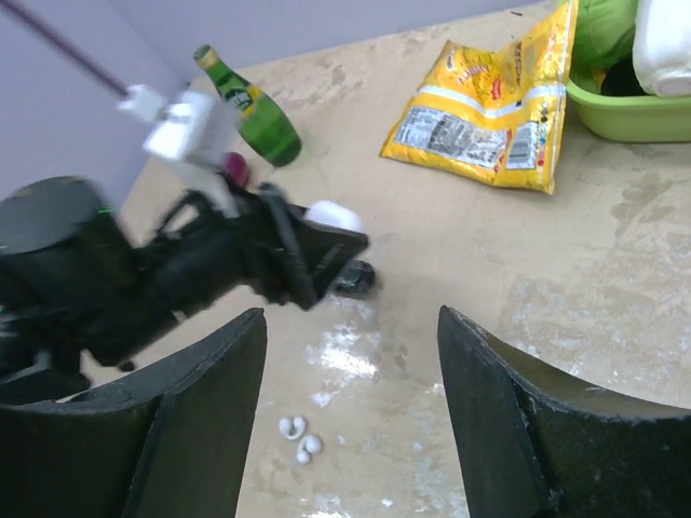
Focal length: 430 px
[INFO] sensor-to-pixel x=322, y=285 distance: 32.6 cm
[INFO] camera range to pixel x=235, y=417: 11.1 cm
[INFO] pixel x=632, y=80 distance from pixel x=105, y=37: 86.3 cm
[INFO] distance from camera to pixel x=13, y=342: 23.1 cm
